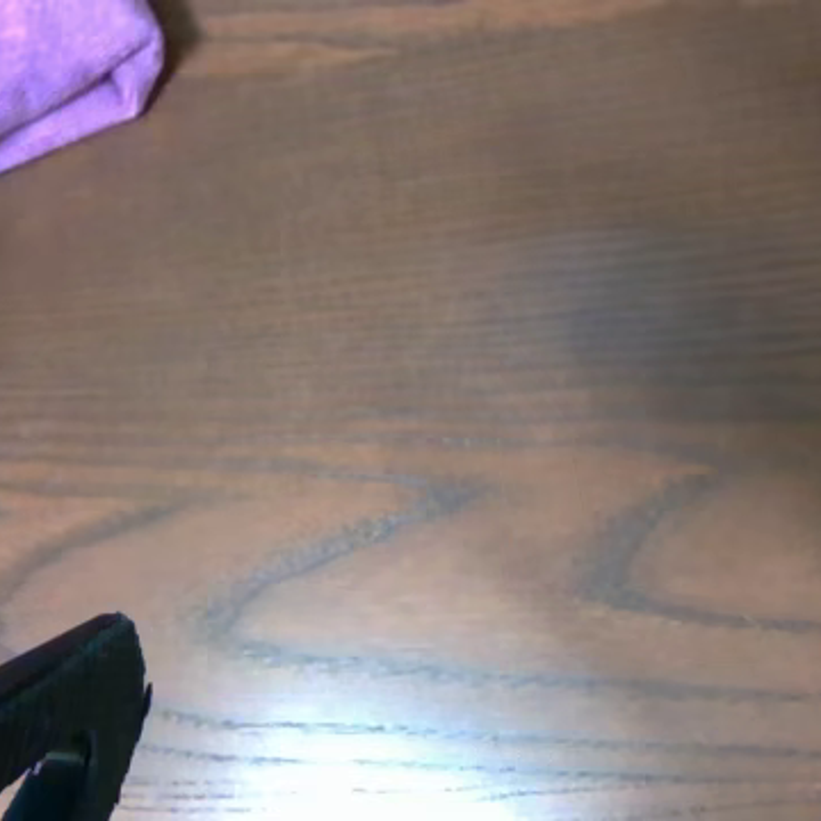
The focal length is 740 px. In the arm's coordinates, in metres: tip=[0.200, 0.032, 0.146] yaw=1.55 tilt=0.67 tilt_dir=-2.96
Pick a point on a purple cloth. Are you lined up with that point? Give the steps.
Purple cloth: at (21, 71)
Going straight down, the gripper lands at: (566, 618)
Gap right in the image ~ -0.222 m
Gap up in the image ~ 0.215 m
Image right, in the arm's axes = (cos(yaw), sin(yaw)) = (cos(1.55), sin(1.55)) = (0.021, 1.000)
Image up, in the arm's axes = (-sin(yaw), cos(yaw)) = (-1.000, 0.021)
Move = gap right * image right + gap up * image up = -0.222 * (0.021, 1.000) + 0.215 * (-1.000, 0.021) = (-0.220, -0.217) m
New position = tip + move = (0.200, 0.032) + (-0.220, -0.217) = (-0.020, -0.185) m
Length of the move = sqrt((-0.220)**2 + (-0.217)**2) = 0.309 m
Lined up (within 0.02 m)? 0.309 >= 0.02, so no
